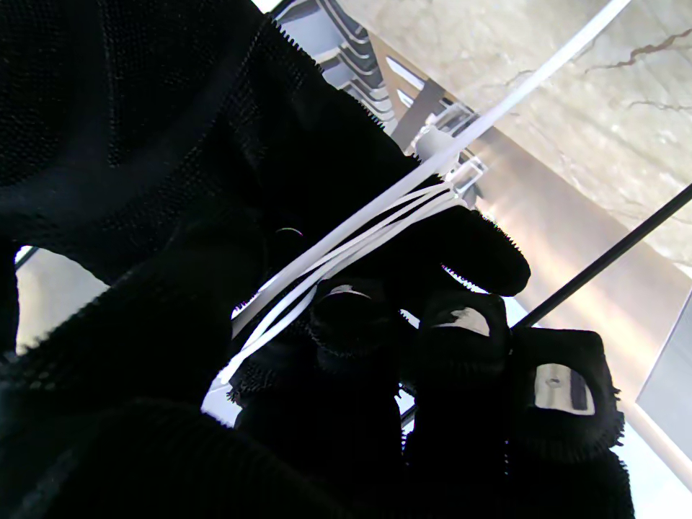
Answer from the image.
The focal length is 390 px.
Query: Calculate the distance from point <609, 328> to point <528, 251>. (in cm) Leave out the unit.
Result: 12.7
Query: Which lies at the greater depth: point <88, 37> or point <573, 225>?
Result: point <573, 225>
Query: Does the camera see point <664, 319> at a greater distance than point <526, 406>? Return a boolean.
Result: True
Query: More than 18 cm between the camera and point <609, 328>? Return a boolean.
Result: True
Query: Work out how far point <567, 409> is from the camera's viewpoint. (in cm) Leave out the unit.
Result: 8.3
